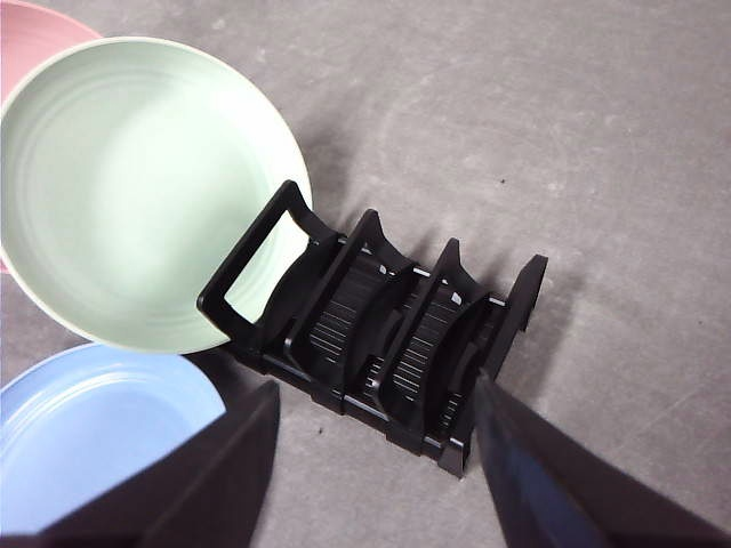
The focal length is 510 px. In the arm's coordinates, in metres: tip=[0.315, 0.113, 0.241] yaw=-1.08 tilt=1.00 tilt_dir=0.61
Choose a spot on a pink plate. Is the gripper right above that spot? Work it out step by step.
Pink plate: pixel (34, 31)
Where the gripper would land: (438, 537)
Gap right in the picture ≈ -0.273 m
Gap up in the picture ≈ 0.326 m
Picture right, in the arm's axes = (cos(yaw), sin(yaw)) = (cos(-1.08), sin(-1.08)) = (0.471, -0.882)
Picture up, in the arm's axes = (-sin(yaw), cos(yaw)) = (0.882, 0.471)
Move = gap right × picture right + gap up × picture up = -0.273 × (0.471, -0.882) + 0.326 × (0.882, 0.471) = (0.159, 0.394) m
Goal = tip + move = (0.315, 0.113) + (0.159, 0.394) = (0.474, 0.507) m
Distance to move = √(0.159² + 0.394²) = 0.425 m
Lined up (within 0.02 m)? 0.425 ≥ 0.02, so no
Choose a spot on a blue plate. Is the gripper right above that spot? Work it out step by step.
Blue plate: pixel (97, 411)
Where the gripper would land: (438, 537)
Gap right in the picture ≈ -0.227 m
Gap up in the picture ≈ 0.078 m
Picture right, in the arm's axes = (cos(yaw), sin(yaw)) = (cos(-1.08), sin(-1.08)) = (0.471, -0.882)
Picture up, in the arm's axes = (-sin(yaw), cos(yaw)) = (0.882, 0.471)
Move = gap right × picture right + gap up × picture up = -0.227 × (0.471, -0.882) + 0.078 × (0.882, 0.471) = (-0.038, 0.237) m
Goal = tip + move = (0.315, 0.113) + (-0.038, 0.237) = (0.277, 0.350) m
Distance to move = √((-0.038)² + 0.237²) = 0.240 m
Lined up (within 0.02 m)? 0.240 ≥ 0.02, so no
